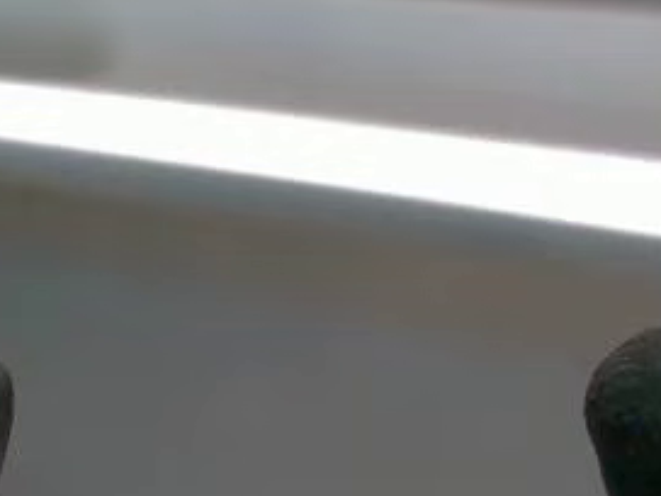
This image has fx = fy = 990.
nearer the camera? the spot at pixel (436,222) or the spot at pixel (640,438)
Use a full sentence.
In this photo, of the spot at pixel (436,222) and the spot at pixel (640,438), the one closer to the camera is the spot at pixel (640,438).
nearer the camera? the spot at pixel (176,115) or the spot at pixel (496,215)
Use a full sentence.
In this photo, of the spot at pixel (176,115) and the spot at pixel (496,215), the one closer to the camera is the spot at pixel (496,215).
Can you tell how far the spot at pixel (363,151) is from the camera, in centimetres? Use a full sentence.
The z-distance from the camera to the spot at pixel (363,151) is 17.2 cm.
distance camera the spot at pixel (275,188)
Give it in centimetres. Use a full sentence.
The spot at pixel (275,188) appears at a camera distance of 17.1 cm.
